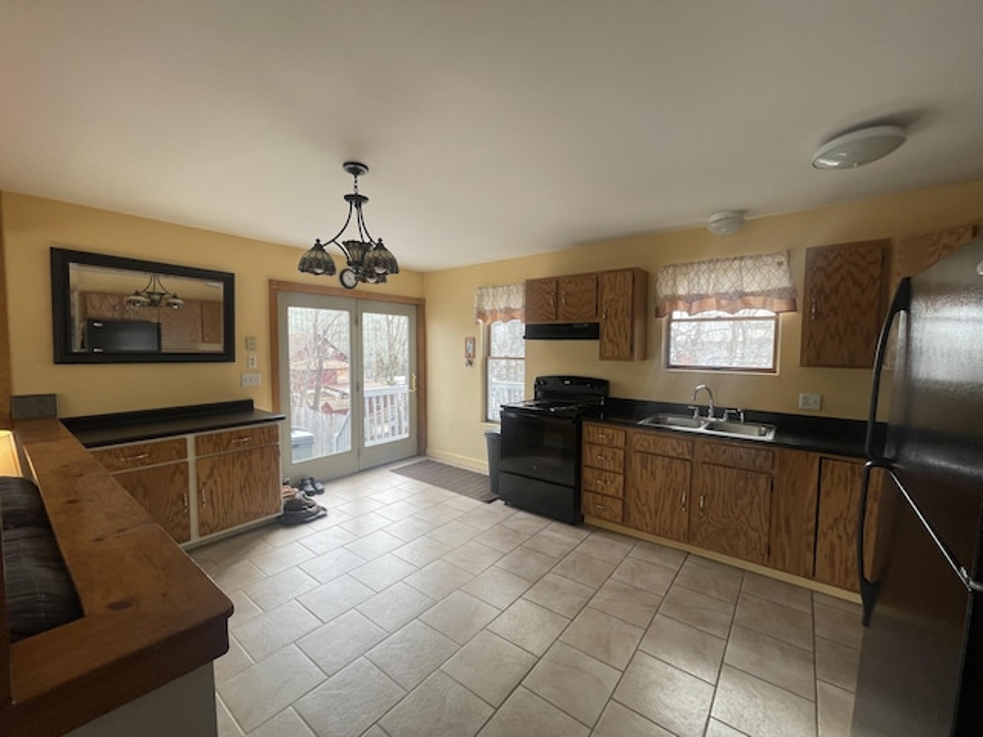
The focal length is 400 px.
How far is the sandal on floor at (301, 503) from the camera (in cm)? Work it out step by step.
Opposite edges: (283, 509), (319, 504)
Physical size ~ 30.2 cm
Size in pixels = sqrt((319 - 283)**2 + (509 - 504)**2) = 36 px
Depth = focal length * physical size / size in pixels = 400 * 30.2 / 36 = 335.6 cm
